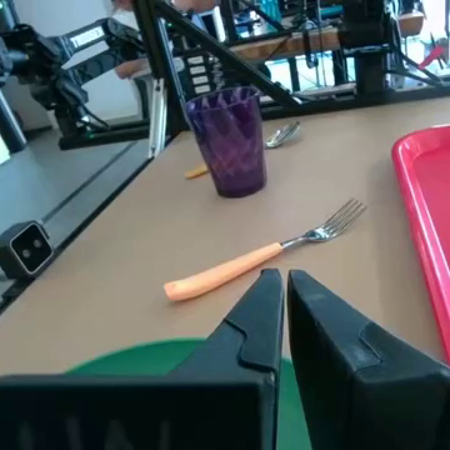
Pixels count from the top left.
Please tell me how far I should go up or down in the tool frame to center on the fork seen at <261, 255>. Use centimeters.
Move 10 cm down.

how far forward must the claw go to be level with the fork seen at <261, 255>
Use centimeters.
Around 24 cm forward.

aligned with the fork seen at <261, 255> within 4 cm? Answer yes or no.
No.

